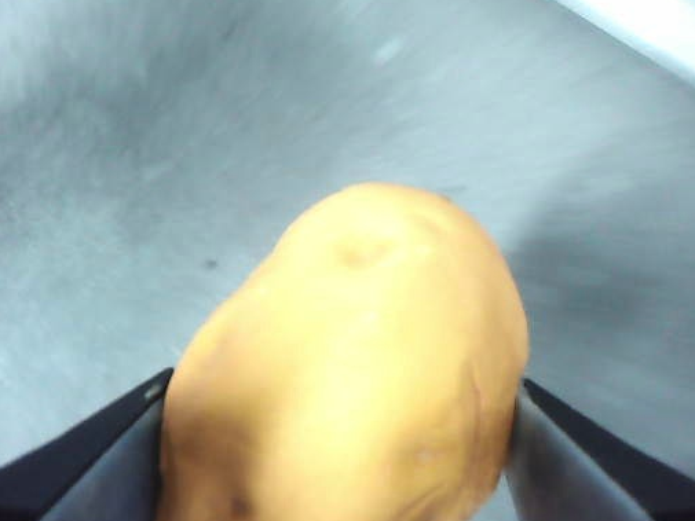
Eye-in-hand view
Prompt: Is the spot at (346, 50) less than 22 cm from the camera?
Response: Nope.

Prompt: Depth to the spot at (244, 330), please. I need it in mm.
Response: 108 mm.

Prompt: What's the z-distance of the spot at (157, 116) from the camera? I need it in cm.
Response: 32.3 cm.

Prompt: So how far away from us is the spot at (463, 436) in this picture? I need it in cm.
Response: 10.1 cm.

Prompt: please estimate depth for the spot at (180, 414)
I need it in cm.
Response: 10.8 cm.

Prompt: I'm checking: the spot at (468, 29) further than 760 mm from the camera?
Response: Nope.

